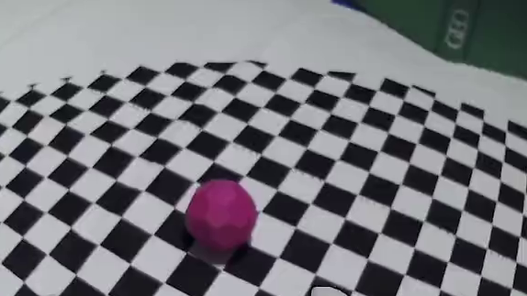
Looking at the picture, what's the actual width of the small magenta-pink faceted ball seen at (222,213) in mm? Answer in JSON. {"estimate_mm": 31}
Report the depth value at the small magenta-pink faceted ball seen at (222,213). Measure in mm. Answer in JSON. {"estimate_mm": 223}
